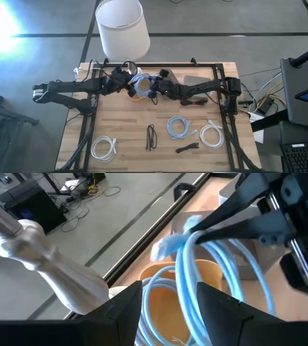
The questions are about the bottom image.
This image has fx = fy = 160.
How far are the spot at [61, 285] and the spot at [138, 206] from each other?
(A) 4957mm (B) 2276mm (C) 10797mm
B

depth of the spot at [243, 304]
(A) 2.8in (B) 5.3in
A

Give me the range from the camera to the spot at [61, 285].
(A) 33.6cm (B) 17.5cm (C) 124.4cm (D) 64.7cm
B

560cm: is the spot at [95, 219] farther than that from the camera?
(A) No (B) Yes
A

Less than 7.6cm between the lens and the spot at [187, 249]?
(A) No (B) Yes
A

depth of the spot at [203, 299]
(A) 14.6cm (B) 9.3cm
B

